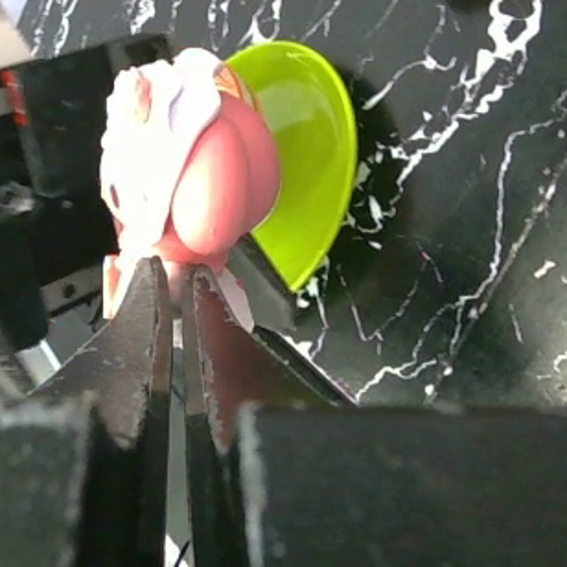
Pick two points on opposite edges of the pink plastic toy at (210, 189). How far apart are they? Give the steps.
Physical size ≈ 3.6 cm
Edges: (102, 189), (278, 189)
Size in the image = 278 − 102 = 176 px
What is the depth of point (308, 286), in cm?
35.2
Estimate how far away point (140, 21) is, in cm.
54.1
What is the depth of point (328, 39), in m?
0.381
